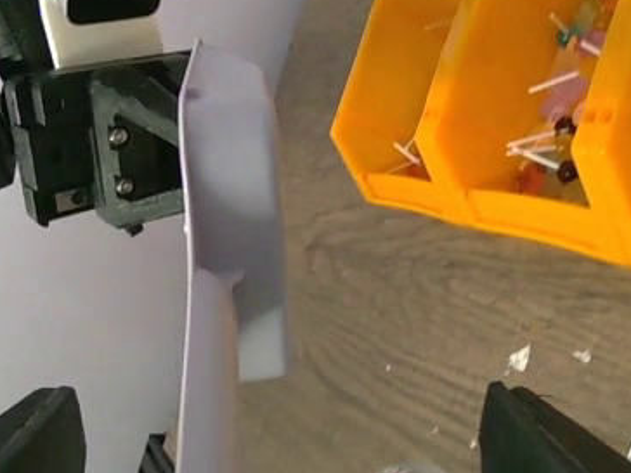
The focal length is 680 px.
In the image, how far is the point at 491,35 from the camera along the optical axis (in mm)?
403

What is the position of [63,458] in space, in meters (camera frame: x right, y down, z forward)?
(-0.033, 0.029, 0.089)

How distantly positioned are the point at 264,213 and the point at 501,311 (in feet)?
0.966

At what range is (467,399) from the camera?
43.2 centimetres

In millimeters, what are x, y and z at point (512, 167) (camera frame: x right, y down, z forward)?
(121, -44, 424)

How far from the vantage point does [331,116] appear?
0.696 metres

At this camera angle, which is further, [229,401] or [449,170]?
[449,170]

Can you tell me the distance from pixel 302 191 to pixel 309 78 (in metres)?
0.149

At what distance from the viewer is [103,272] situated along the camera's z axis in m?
0.839

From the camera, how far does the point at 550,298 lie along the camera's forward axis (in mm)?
398

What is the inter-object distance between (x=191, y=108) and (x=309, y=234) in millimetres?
507

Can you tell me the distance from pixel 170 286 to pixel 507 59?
23.12 inches

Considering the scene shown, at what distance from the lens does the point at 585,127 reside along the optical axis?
11.96 inches

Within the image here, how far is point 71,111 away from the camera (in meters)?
0.265

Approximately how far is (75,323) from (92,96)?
62.9 centimetres

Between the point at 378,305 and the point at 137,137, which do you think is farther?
the point at 378,305

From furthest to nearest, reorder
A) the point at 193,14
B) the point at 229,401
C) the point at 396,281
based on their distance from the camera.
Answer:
the point at 193,14
the point at 396,281
the point at 229,401

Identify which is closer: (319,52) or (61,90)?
(61,90)

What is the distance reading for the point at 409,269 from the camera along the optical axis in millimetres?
516

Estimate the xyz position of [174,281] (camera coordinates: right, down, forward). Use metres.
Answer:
(-0.185, 0.058, 0.883)

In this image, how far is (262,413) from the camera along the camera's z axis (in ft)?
2.125

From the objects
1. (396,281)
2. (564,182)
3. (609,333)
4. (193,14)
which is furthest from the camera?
(193,14)

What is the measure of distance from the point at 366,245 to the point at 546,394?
22.4cm
